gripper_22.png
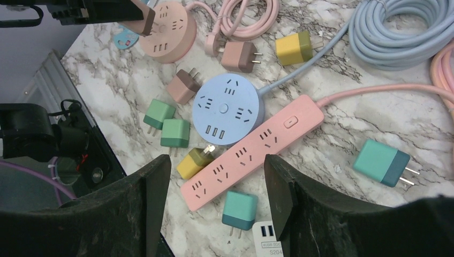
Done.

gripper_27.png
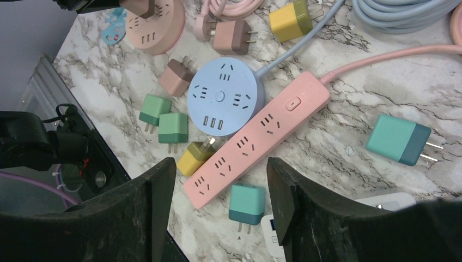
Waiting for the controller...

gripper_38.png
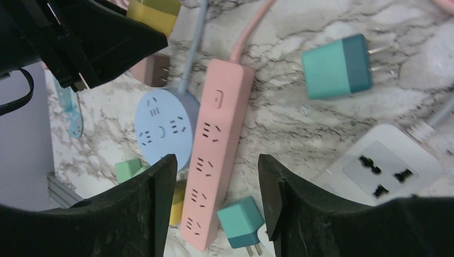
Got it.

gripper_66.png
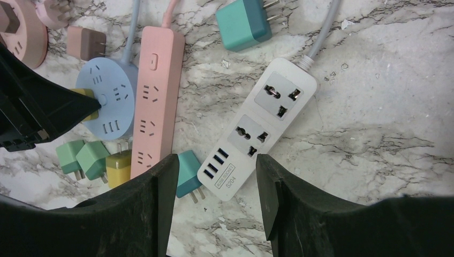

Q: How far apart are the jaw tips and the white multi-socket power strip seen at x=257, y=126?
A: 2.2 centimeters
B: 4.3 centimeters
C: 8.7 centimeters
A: C
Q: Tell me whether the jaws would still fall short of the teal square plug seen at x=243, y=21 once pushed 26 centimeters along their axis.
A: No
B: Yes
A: A
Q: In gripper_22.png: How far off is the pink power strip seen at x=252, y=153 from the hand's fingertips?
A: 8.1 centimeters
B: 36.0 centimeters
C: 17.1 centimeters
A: C
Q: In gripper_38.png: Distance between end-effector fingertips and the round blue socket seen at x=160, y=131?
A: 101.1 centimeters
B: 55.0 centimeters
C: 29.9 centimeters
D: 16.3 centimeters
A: D
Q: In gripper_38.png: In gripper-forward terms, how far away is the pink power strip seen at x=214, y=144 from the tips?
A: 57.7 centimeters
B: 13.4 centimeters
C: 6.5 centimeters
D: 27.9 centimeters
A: C
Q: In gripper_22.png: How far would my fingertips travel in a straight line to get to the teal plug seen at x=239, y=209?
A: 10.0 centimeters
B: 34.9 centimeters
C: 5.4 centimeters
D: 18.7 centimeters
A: D
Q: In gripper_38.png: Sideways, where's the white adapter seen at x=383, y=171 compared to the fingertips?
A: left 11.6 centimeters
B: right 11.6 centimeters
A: B
